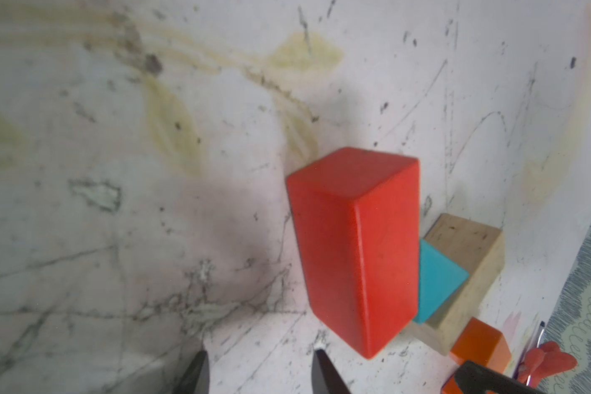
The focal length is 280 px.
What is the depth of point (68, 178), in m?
0.063
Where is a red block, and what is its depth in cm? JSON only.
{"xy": [354, 194], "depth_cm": 7.4}
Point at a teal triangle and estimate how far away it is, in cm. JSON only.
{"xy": [443, 276], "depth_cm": 11.5}
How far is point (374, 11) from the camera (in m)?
0.097
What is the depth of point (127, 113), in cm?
6.5
